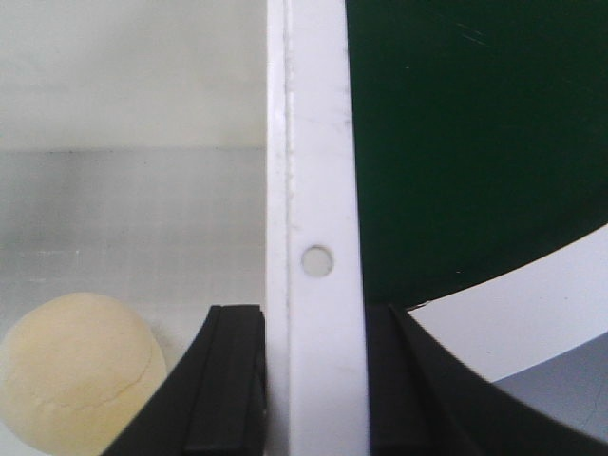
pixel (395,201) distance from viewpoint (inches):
15.9
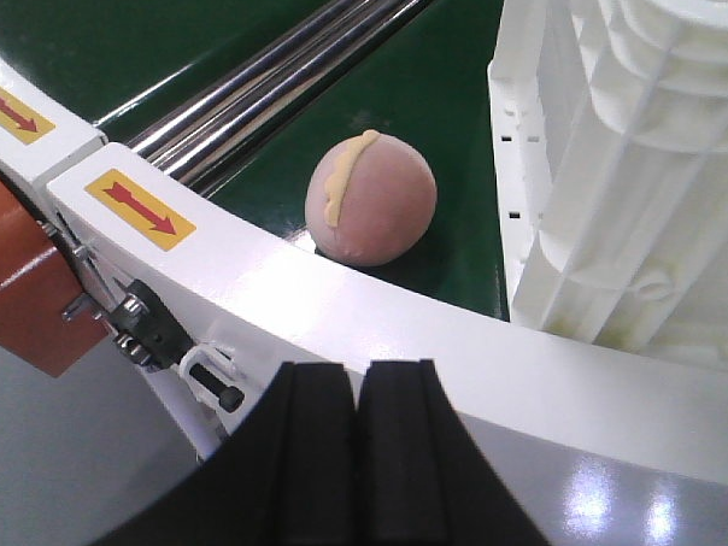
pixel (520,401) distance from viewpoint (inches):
11.7
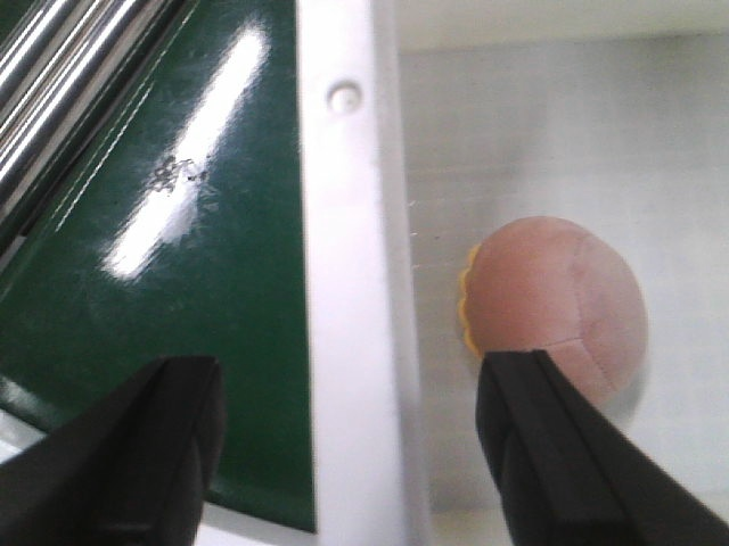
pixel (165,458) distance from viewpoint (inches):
3.2
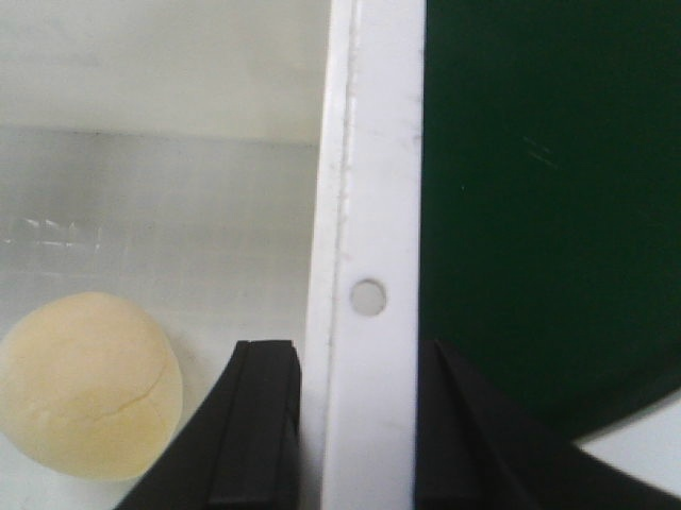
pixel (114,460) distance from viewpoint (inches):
9.5
